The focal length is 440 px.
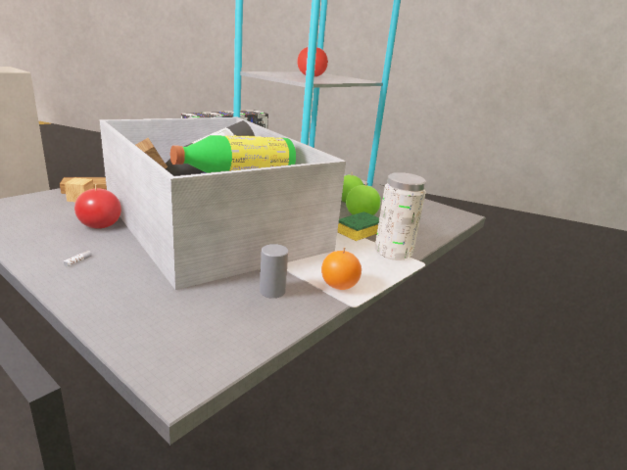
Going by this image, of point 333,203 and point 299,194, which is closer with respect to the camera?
point 299,194

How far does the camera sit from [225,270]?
683 millimetres

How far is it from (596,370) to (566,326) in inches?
11.65

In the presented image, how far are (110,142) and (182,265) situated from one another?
34.4cm

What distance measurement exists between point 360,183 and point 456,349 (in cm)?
103.6

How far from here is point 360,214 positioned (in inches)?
36.05

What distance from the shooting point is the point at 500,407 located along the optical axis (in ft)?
4.877

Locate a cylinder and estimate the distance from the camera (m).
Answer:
(273, 270), 0.630 m

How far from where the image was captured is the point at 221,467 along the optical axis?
3.902 feet

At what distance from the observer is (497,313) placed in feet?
6.659

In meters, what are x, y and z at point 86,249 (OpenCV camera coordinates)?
(-0.380, 0.024, 0.736)

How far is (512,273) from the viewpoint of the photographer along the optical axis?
242.4cm

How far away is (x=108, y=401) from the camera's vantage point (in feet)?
4.453

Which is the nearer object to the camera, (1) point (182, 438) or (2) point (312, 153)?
(2) point (312, 153)

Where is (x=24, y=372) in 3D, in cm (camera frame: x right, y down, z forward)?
(-21.1, 10.0, 32.0)

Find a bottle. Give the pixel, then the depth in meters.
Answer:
(235, 153), 0.726 meters

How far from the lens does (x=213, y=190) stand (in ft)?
2.024

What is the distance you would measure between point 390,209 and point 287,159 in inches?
8.04

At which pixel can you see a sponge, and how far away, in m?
(359,226), 0.856 m

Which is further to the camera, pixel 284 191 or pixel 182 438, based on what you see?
pixel 182 438

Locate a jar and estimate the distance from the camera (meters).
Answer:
[400,215], 0.759 meters
